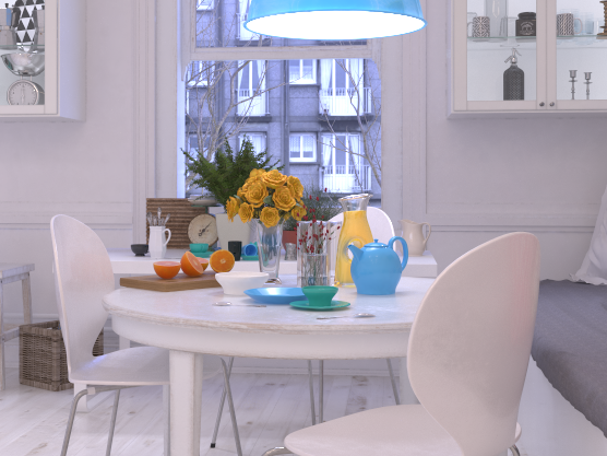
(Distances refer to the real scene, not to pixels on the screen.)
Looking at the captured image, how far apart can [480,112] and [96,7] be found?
1995mm

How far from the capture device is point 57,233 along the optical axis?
8.35 feet

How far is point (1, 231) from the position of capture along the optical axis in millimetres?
4909

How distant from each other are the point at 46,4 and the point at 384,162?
5.82 feet

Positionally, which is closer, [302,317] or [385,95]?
[302,317]

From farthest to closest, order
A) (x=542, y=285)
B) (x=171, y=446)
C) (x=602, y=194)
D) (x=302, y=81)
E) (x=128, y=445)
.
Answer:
(x=302, y=81)
(x=602, y=194)
(x=542, y=285)
(x=128, y=445)
(x=171, y=446)

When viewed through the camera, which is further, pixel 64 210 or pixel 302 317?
pixel 64 210

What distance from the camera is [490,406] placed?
1713 mm

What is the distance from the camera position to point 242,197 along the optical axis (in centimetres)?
289

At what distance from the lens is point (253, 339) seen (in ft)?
6.92

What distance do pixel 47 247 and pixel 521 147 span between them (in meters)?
2.40

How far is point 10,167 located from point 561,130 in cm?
274

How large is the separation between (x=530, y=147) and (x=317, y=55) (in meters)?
1.14

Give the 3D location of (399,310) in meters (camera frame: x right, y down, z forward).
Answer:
(0.23, 0.19, 2.31)

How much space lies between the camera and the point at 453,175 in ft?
15.4

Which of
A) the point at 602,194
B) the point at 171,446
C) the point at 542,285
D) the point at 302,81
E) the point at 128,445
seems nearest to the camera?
the point at 171,446

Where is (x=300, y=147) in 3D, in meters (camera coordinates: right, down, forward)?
(-0.02, -0.68, 8.10)

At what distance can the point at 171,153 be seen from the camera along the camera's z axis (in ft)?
15.9

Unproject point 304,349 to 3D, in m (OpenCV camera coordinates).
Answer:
(0.00, 0.26, 2.09)

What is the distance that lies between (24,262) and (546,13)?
2.80 metres

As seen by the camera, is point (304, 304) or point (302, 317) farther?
point (304, 304)

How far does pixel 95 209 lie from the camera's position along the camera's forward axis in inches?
191

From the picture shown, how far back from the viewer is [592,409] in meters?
2.16
